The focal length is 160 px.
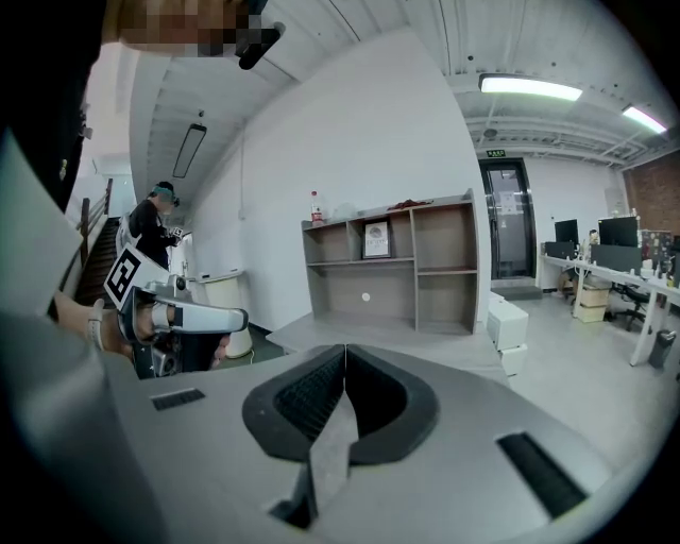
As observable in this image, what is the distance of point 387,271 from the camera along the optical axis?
85.7 cm

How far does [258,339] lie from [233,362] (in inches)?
16.50

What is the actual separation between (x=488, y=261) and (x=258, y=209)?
1.75m

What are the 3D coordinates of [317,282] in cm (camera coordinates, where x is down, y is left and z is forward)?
(8.8, 17.5, 103.7)

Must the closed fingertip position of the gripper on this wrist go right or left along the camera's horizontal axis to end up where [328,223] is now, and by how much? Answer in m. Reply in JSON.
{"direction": "left", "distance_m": 0.074}

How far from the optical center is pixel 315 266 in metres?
1.03

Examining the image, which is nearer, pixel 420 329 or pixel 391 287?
pixel 420 329

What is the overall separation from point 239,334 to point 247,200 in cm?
134.4

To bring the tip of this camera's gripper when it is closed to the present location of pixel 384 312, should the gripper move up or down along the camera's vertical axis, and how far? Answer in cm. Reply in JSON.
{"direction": "down", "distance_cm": 20.5}

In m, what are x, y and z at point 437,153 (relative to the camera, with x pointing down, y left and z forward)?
(-0.566, -0.458, 0.621)

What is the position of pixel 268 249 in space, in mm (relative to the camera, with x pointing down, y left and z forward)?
(-177, 685, 1367)

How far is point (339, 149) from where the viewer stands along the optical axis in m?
0.88

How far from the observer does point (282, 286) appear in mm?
1340

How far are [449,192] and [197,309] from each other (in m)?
0.92

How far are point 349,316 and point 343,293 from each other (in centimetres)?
14.7

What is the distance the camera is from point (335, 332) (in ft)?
2.60

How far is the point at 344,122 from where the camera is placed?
826 mm

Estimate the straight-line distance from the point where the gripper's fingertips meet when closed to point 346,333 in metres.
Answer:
0.71

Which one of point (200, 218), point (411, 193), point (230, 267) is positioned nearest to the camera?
point (411, 193)

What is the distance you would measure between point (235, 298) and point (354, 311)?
108.3cm

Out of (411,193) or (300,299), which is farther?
(300,299)

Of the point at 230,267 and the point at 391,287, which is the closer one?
the point at 391,287

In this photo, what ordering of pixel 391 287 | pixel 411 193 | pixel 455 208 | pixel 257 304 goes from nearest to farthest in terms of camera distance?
pixel 455 208, pixel 411 193, pixel 391 287, pixel 257 304

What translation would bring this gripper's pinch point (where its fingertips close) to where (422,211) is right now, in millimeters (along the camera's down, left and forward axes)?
(-313, -366, 563)

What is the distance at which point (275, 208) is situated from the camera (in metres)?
1.25

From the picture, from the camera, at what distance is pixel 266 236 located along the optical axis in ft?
4.47

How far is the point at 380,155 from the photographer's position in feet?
2.51
